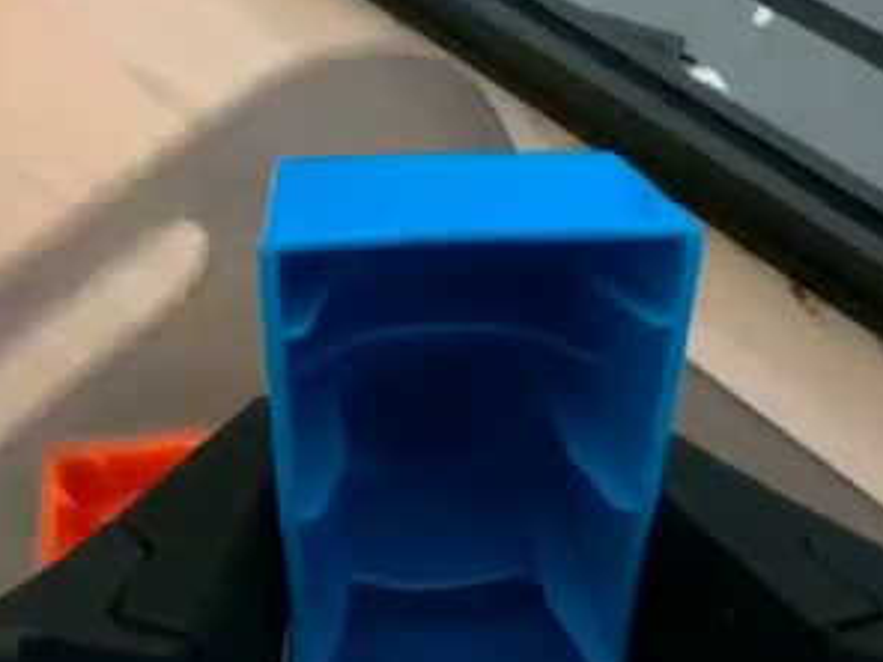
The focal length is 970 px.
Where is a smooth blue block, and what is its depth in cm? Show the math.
Location: (478, 275)
Endpoints: (278, 475), (660, 475)
Size in pixels = 660 − 278 = 382 px
True size ≈ 2.9 cm
Depth = focal length × true size ÷ size in pixels = 970 × 2.9 ÷ 382 = 7.4 cm
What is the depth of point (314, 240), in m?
0.072
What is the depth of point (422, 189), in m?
0.082
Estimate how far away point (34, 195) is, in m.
0.235
